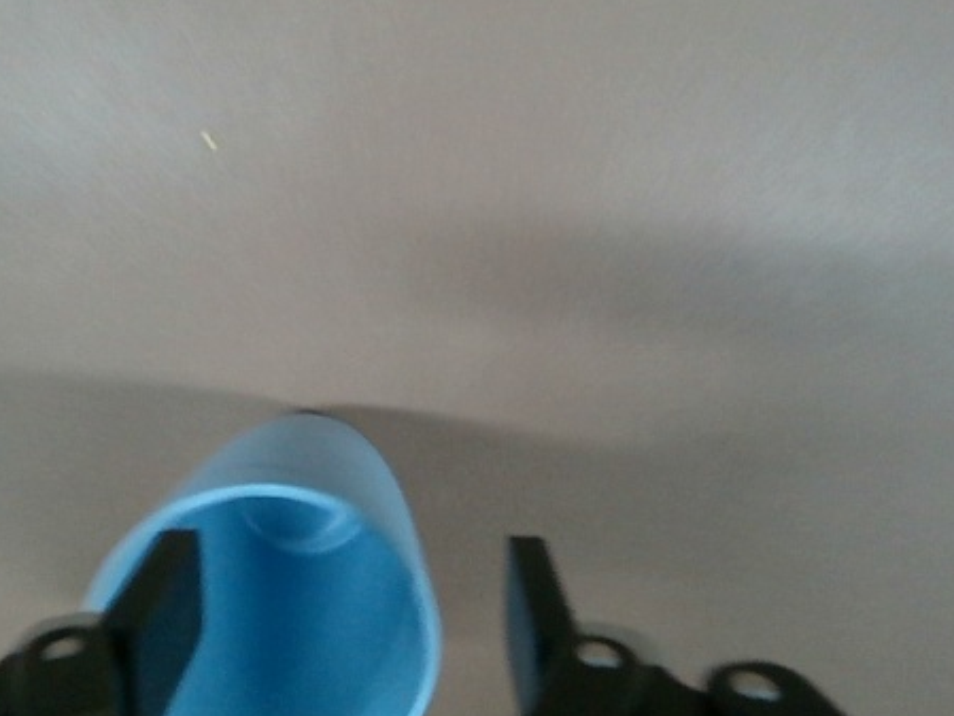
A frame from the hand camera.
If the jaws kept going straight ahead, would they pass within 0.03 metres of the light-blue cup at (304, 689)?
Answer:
no
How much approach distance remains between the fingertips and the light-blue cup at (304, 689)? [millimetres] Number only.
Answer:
54
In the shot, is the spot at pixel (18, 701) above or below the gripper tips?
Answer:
below
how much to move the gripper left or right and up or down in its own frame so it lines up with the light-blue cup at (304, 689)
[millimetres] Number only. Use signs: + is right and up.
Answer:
(-17, -50)
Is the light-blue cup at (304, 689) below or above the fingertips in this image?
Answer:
below
